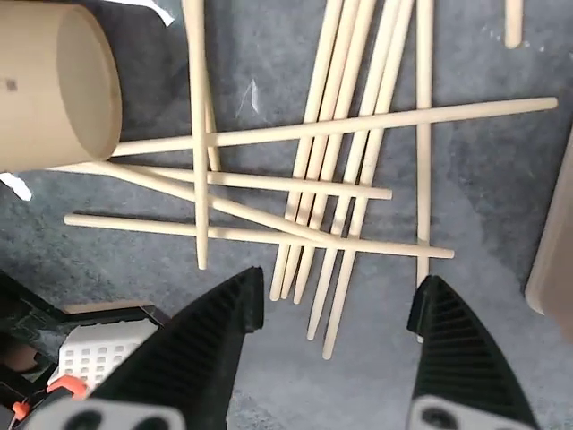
distance camera the point at [47, 171]
(a) 197 millimeters (b) 570 millimeters (c) 969 millimeters (d) 336 millimeters
Answer:
(a)
is the point at [446, 21] closer than 300 millimeters to the camera
(a) No (b) Yes
Answer:
(b)
Give the depth of the point at [221, 78] relative to the camera.
(a) 73 millimeters (b) 171 millimeters (c) 48 millimeters (d) 112 millimeters
Answer:
(b)
